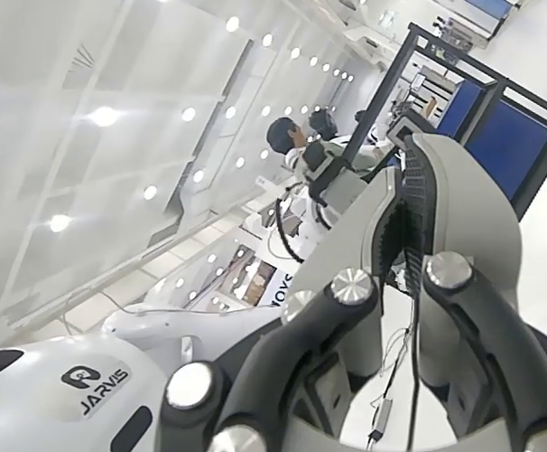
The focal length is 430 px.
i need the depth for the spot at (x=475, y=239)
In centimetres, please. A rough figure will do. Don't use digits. nine centimetres
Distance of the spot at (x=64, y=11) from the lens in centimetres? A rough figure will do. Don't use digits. three hundred sixty-two centimetres
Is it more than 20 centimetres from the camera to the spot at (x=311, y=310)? no
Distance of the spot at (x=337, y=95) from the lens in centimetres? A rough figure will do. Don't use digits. six hundred twenty-two centimetres
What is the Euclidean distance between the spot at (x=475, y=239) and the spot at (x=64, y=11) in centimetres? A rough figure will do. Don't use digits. four hundred twenty-seven centimetres
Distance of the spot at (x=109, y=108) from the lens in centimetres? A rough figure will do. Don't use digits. four hundred sixty-four centimetres
